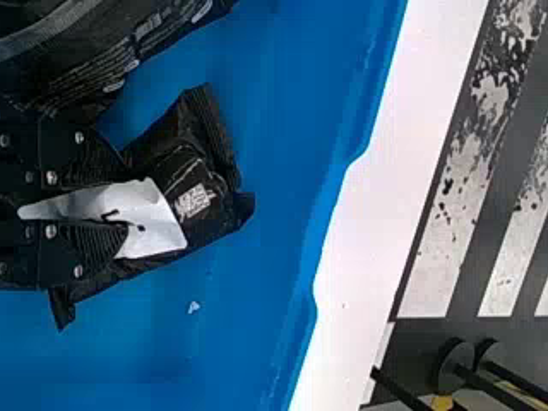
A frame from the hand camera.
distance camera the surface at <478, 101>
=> Approximately 165 centimeters
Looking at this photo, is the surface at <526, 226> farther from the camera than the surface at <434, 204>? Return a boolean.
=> True
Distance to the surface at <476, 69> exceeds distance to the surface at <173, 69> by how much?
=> Approximately 137 centimeters
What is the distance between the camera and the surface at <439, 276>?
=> Approximately 179 centimeters
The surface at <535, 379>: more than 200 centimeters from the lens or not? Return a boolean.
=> True
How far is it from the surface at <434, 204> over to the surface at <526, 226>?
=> Approximately 85 centimeters
